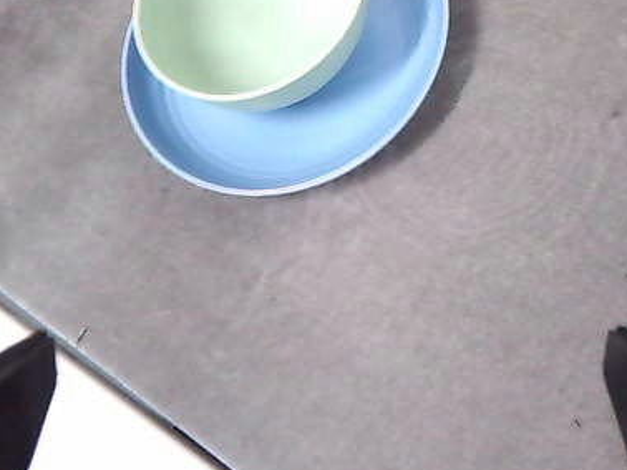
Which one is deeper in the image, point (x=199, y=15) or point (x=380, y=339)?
point (x=199, y=15)
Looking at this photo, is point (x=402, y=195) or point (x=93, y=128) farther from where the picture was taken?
point (x=93, y=128)
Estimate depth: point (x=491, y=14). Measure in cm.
41.3
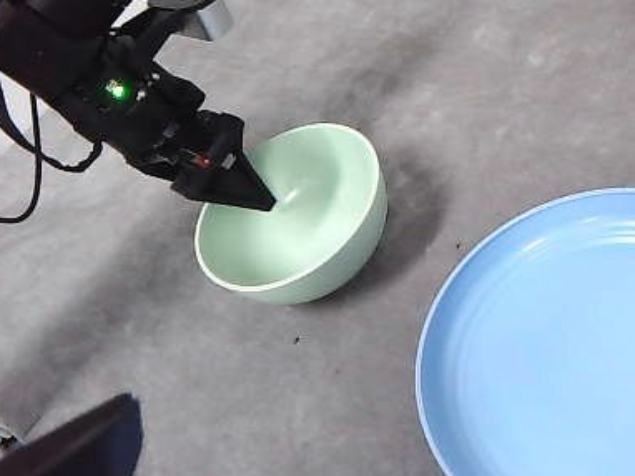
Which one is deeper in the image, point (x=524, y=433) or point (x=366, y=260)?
point (x=366, y=260)
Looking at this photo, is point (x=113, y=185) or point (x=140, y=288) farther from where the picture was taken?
point (x=113, y=185)
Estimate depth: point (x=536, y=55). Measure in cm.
53.8
